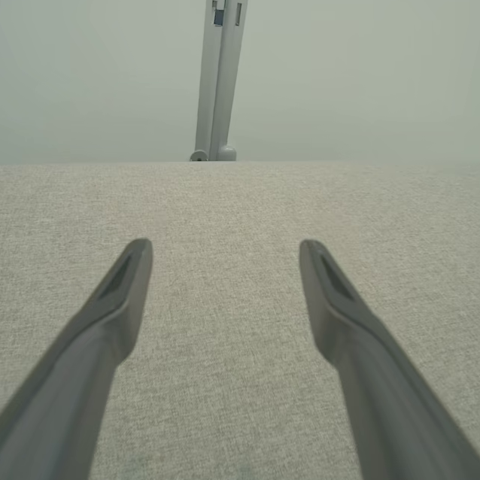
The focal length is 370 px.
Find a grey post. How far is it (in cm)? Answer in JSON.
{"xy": [218, 62], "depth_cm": 65.9}
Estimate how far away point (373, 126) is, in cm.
82.7
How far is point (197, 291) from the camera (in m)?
0.238
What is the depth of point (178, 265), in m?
0.257
